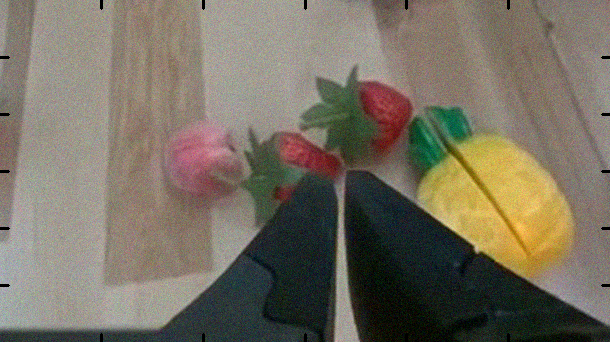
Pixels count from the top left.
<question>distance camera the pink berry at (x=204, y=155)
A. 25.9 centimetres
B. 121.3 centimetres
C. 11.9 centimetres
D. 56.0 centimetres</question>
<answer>A. 25.9 centimetres</answer>
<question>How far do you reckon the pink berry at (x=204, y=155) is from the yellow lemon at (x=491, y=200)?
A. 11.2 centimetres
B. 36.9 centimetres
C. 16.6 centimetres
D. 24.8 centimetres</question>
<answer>A. 11.2 centimetres</answer>
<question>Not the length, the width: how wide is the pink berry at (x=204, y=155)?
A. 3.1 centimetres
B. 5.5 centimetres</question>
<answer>A. 3.1 centimetres</answer>
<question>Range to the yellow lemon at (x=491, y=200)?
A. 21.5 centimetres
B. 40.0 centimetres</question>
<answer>A. 21.5 centimetres</answer>
